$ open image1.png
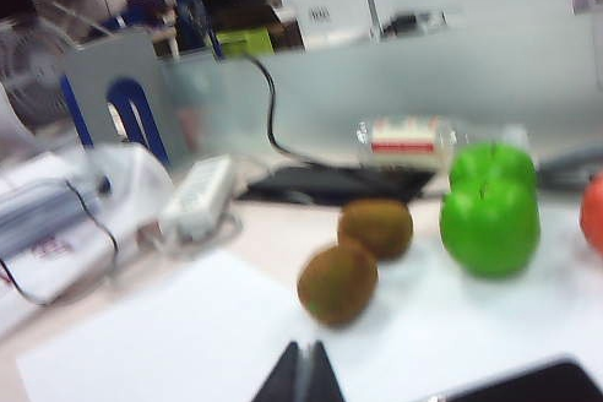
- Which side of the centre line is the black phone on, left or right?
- right
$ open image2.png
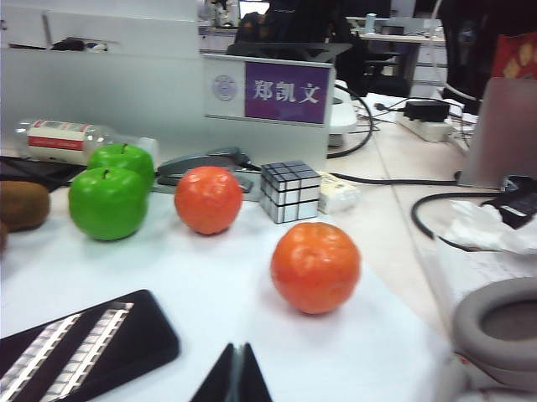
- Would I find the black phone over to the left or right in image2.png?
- left
